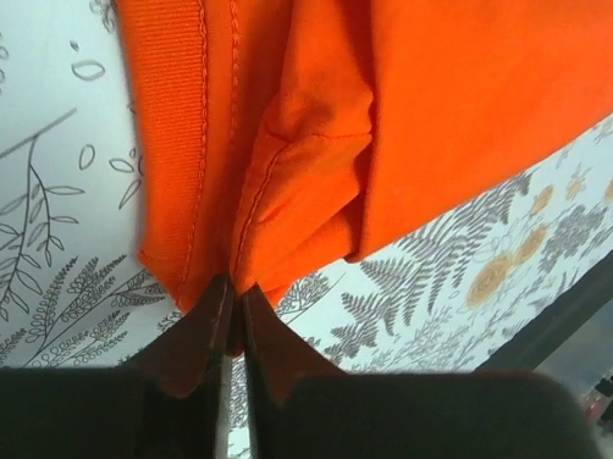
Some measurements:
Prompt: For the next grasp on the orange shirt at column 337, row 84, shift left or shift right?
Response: Right, that's it.

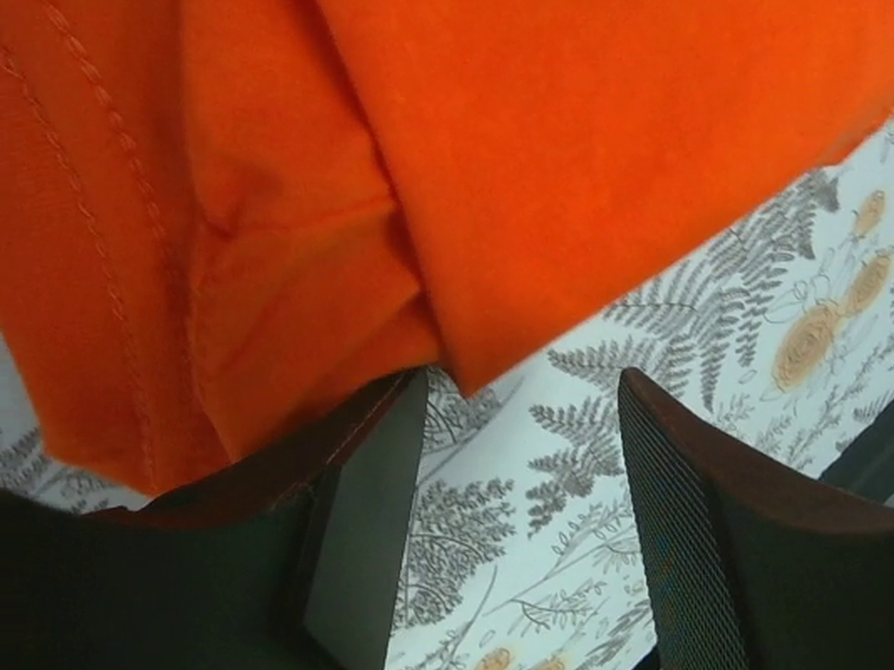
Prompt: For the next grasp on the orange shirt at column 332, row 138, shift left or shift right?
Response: Left, that's it.

